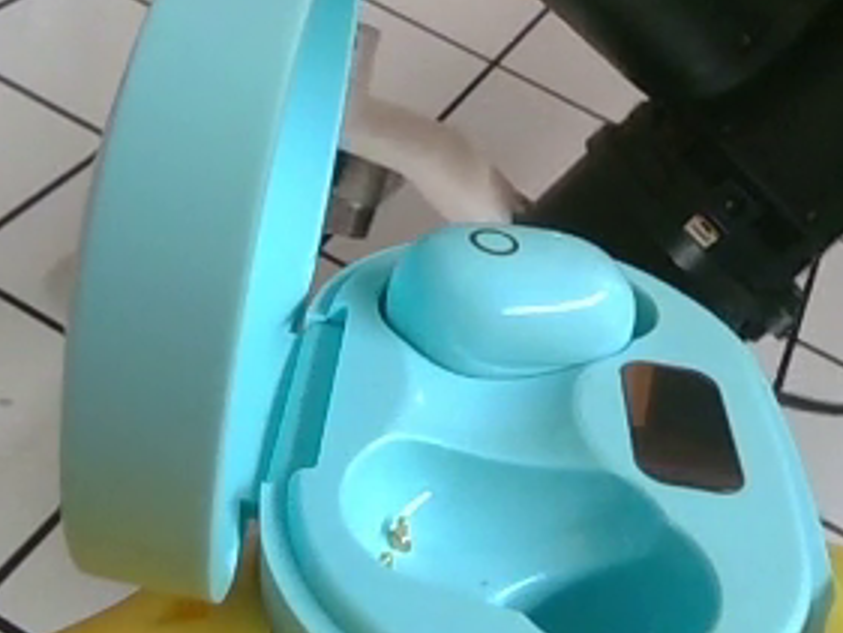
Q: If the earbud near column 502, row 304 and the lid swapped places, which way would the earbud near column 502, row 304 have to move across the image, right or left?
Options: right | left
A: left
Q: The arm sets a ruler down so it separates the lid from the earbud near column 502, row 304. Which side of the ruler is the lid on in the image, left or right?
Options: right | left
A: left
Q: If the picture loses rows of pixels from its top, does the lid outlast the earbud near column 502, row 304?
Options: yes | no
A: no
